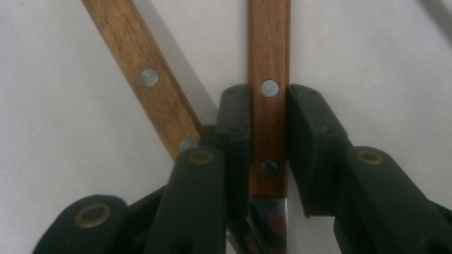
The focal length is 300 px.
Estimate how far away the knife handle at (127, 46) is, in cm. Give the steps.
Actual size ~ 1.5 cm
Opposite edges: (113, 55), (150, 34)
Apparent size = sqrt((150 - 113)**2 + (55 - 34)**2) = 43 px
Distance = focal length * actual size / apparent size = 300 * 1.5 / 43 = 10.5 cm
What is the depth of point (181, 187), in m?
0.057
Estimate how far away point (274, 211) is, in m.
0.089
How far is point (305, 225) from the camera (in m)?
0.095
